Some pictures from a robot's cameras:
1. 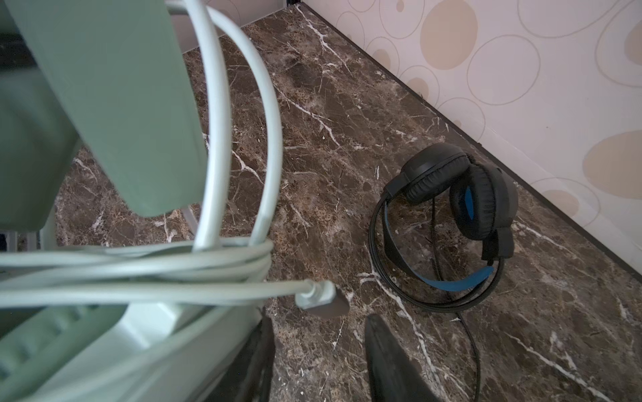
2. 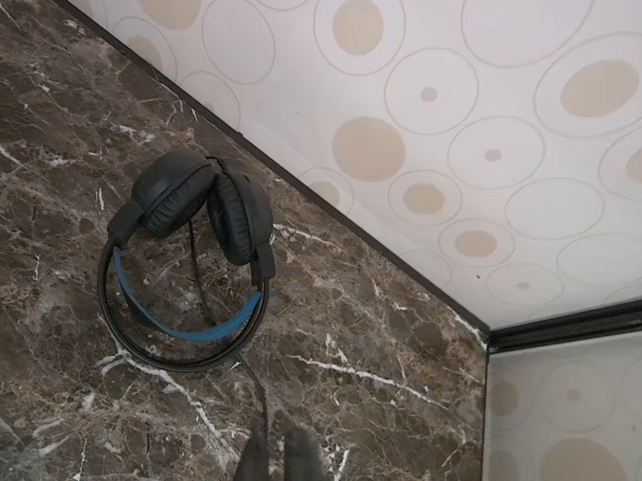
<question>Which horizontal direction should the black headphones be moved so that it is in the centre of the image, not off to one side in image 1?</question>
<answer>left</answer>
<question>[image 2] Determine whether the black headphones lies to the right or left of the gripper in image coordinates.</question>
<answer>left</answer>
